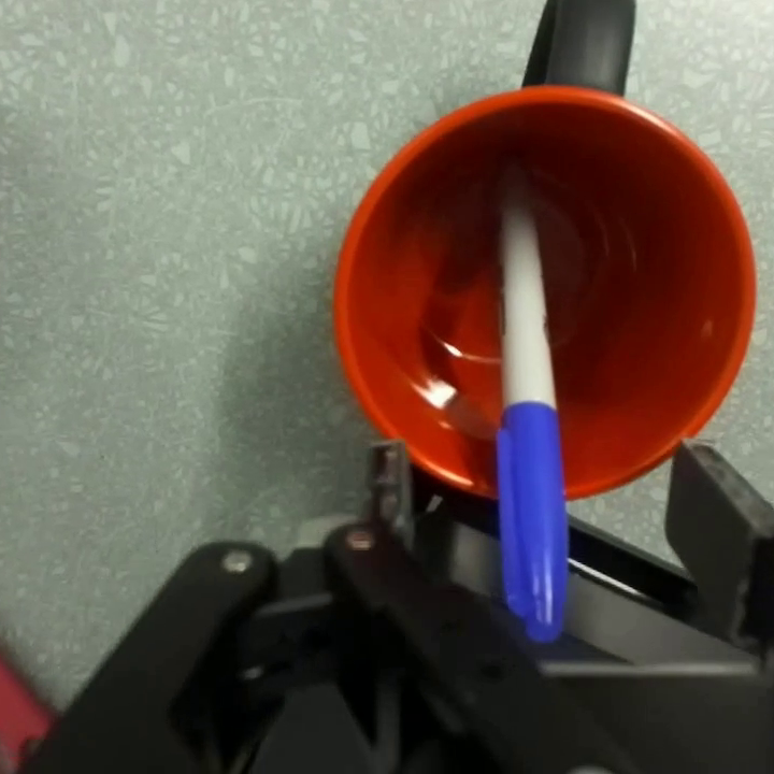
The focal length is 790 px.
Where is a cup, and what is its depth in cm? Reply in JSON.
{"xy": [648, 267], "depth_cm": 20.7}
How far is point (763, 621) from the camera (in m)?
0.130
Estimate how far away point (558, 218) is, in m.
0.231
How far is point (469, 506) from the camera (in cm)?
21.8
